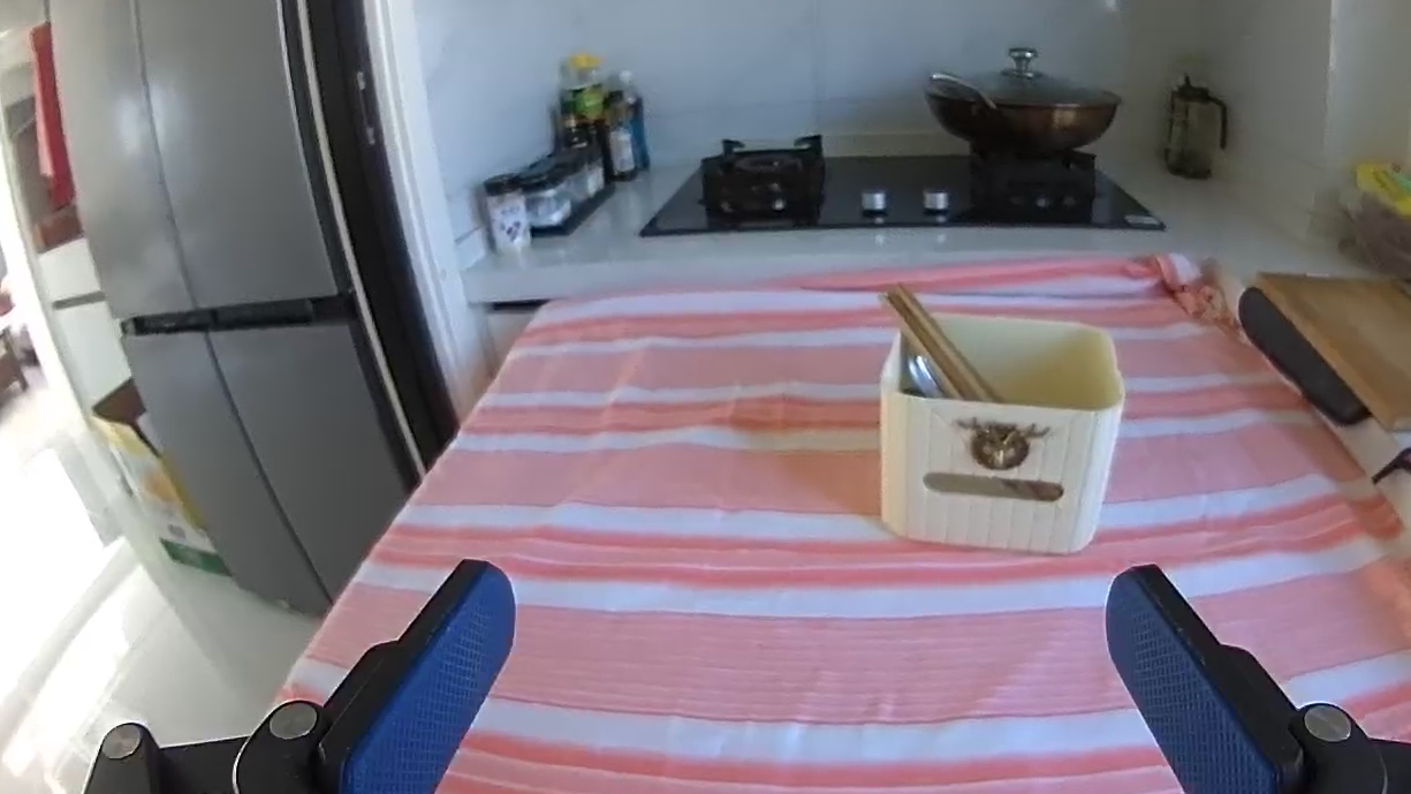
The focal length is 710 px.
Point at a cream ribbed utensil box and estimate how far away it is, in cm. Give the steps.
Position in the image: (1014, 475)
Endpoints: (880, 424), (1115, 442)
Span in the image = √((1115 - 880)² + (442 - 424)²) = 236 px
True span ≈ 15.5 cm
Distance = focal length · true span / span in the image = 710 · 15.5 / 236 = 46.6 cm
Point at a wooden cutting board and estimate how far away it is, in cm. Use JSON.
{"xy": [1403, 365], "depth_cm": 50.8}
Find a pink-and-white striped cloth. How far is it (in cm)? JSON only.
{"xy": [783, 765], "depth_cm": 34.6}
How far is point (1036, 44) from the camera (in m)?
1.227
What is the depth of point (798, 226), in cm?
95.7
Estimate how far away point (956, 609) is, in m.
0.440
